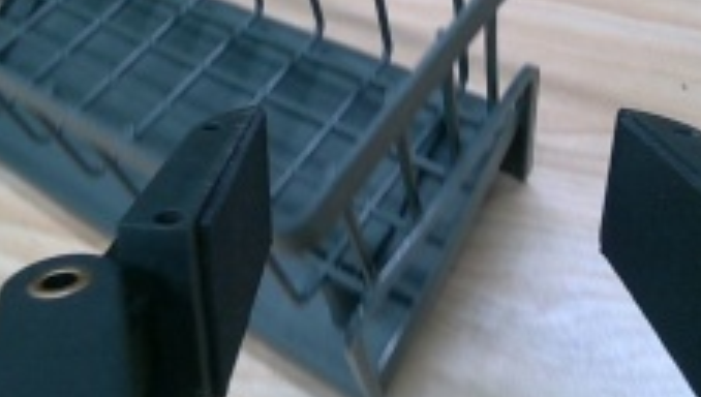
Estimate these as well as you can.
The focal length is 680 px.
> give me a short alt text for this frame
Gripper open over a dish rack
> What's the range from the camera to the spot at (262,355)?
214 mm
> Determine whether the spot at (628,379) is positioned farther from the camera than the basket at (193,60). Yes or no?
No
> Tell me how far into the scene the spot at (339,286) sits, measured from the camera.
165 mm
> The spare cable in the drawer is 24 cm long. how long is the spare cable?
24 cm
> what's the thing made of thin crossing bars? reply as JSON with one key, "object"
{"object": "dish rack"}
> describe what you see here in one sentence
Two black gripper fingers are open in front of a dark grey wire dish rack with a tray under it, on a light wood-grain surface.
